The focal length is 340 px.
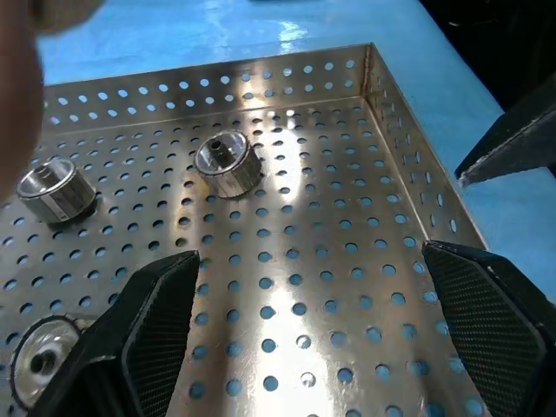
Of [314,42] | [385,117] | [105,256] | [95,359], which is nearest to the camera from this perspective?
[95,359]

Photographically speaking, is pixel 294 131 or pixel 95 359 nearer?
pixel 95 359

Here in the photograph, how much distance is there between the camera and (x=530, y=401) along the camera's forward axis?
6.2cm

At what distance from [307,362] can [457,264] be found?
0.261 ft

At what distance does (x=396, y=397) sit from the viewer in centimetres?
12.7

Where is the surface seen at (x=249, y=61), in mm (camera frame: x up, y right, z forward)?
(101, -20, 231)

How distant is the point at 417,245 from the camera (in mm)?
169

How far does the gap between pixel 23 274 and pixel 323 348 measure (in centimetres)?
16.7

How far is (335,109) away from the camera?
247 millimetres

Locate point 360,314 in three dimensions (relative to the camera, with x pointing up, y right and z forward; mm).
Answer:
(-45, 35, 147)

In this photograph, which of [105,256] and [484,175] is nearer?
[484,175]

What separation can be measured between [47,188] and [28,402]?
4.57 inches

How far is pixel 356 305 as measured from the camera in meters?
0.150

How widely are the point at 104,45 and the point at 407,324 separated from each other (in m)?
0.413

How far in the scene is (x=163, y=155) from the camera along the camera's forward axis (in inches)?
9.23

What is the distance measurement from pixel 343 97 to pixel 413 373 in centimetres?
19.0

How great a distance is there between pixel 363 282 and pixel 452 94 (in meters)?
0.178

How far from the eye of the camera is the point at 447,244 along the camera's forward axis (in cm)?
9.4

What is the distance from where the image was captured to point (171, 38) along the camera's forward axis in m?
0.367

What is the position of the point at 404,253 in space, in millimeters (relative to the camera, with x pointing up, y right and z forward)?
(-21, 61, 166)

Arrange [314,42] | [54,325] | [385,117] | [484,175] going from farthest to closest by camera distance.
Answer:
[314,42] > [385,117] > [54,325] > [484,175]

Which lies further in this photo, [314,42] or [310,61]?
[314,42]

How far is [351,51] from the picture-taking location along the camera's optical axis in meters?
0.229
